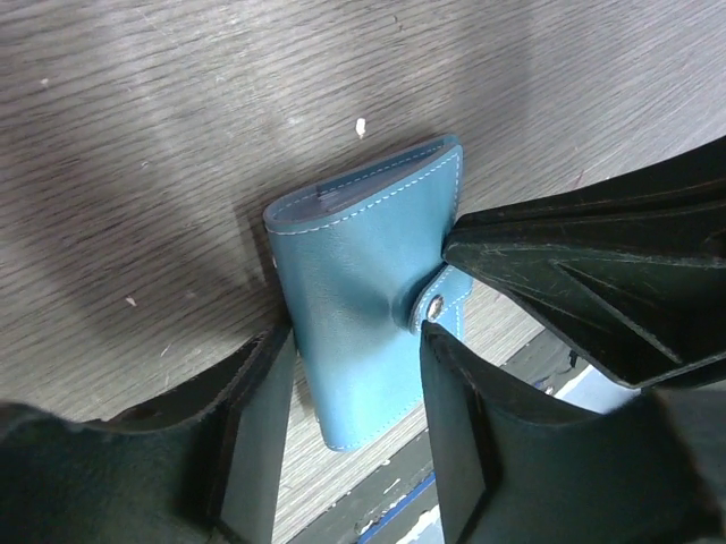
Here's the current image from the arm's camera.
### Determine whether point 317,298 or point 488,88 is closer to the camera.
point 317,298

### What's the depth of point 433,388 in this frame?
4.4 in

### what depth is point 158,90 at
3.8 in

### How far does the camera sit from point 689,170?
4.9 in

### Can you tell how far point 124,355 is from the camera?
4.8 in

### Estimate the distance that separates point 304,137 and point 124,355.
3.1 in

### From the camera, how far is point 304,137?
4.9 in

